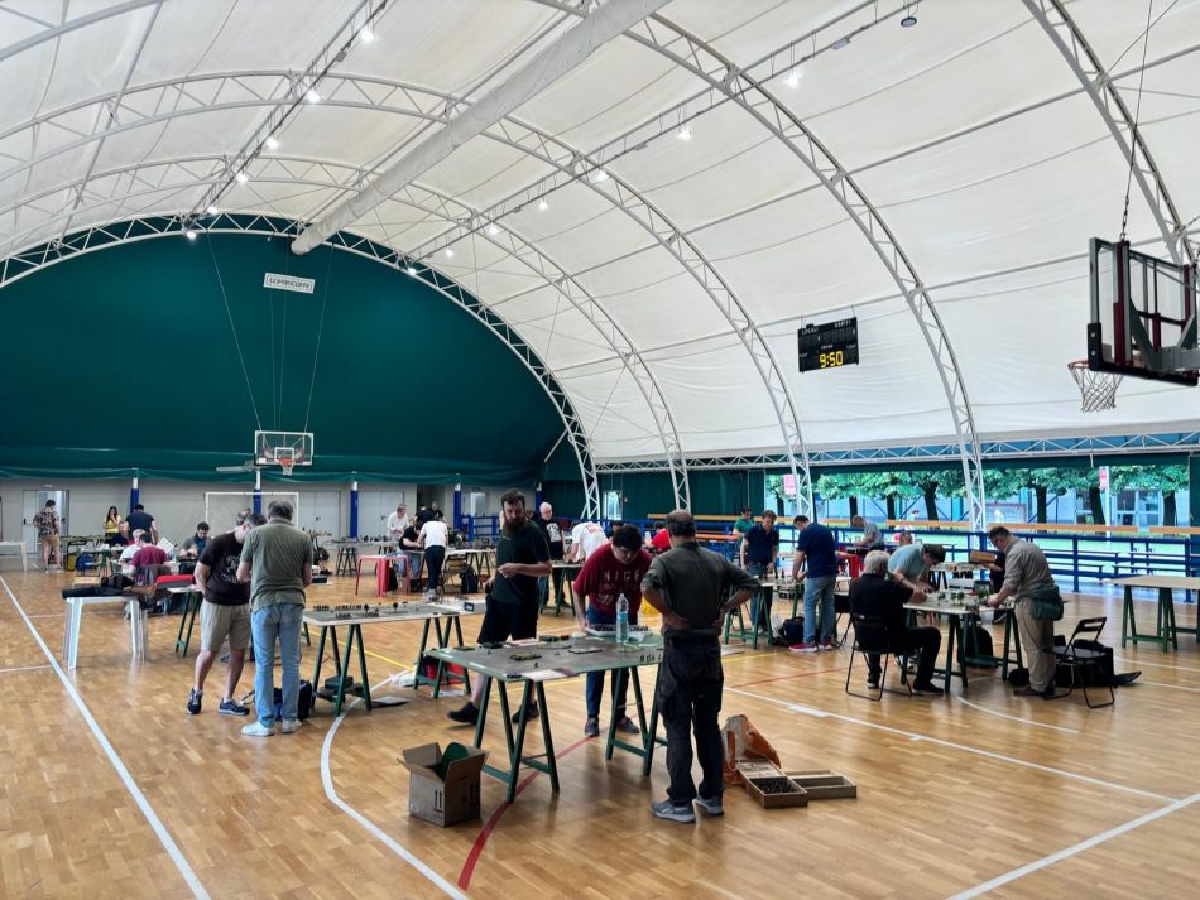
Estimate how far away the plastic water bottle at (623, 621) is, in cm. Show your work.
Opposite edges: (622, 594), (622, 642)
True size ≈ 32.2 cm
Size in pixels = 642 - 594 = 48 px
Focal length ≈ 860 px
Distance = focal length · true size / size in pixels = 860 · 32.2 / 48 = 576.9 cm
